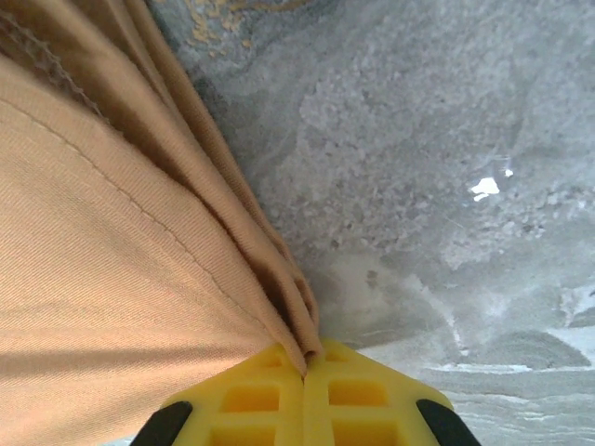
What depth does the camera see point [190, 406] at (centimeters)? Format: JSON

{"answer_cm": 6.3}

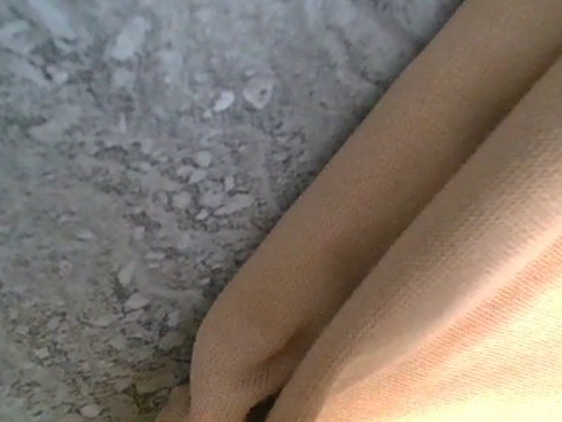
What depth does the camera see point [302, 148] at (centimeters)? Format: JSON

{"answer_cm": 6.4}

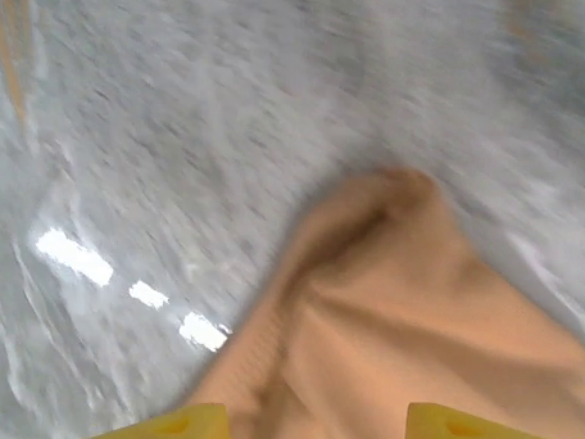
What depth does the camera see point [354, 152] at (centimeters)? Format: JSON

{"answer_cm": 12.4}

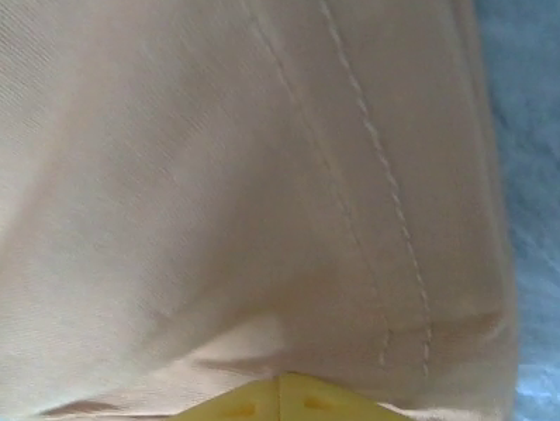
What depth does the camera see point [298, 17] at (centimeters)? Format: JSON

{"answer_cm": 5.8}

